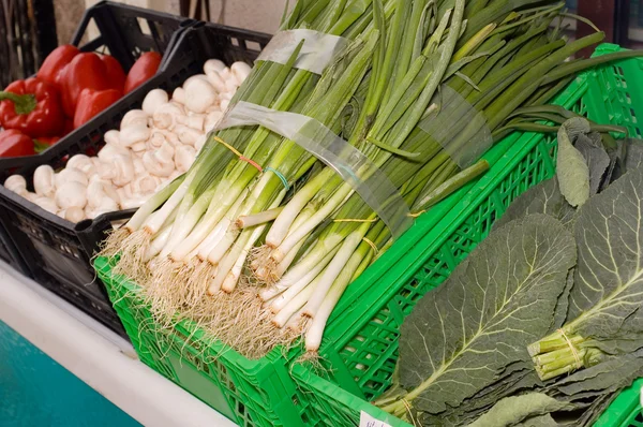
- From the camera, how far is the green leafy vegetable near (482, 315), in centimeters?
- The camera is 126.4 centimeters from the green leafy vegetable near (482, 315).
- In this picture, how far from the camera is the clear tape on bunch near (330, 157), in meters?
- 1.376 meters.
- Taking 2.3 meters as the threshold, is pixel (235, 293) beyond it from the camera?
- no
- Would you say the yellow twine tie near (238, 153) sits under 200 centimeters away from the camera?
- yes
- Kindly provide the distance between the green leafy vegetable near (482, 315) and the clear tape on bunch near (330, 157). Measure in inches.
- roughly 10.5 inches
